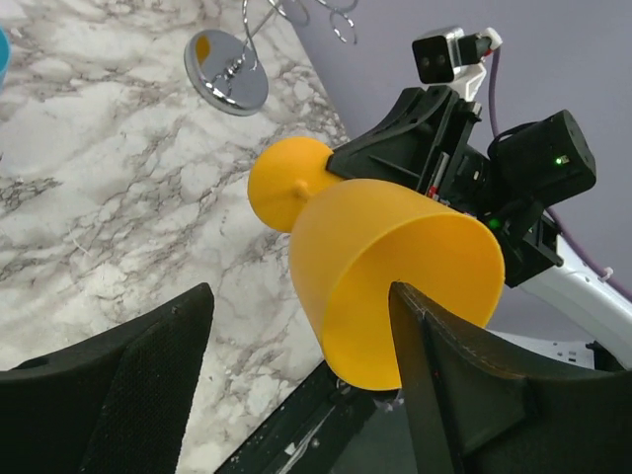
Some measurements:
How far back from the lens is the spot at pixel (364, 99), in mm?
Its depth is about 816 mm.

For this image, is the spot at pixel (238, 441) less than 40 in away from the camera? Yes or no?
Yes

